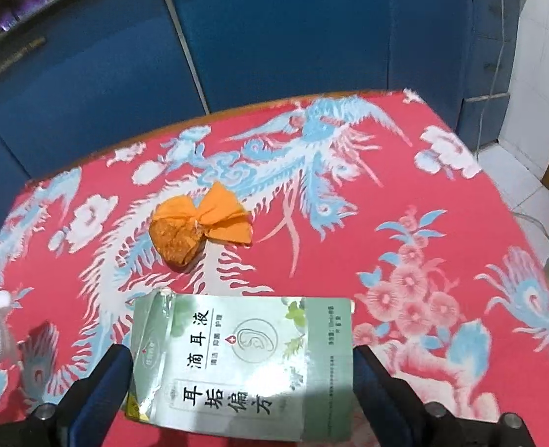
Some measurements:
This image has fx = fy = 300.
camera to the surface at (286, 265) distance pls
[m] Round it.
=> around 0.18 m
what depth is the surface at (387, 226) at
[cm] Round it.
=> around 19 cm
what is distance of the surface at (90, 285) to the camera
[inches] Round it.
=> around 8 in
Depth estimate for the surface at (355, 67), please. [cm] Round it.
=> around 62 cm
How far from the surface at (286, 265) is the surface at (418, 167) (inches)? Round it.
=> around 6 in
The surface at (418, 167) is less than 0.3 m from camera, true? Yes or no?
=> yes
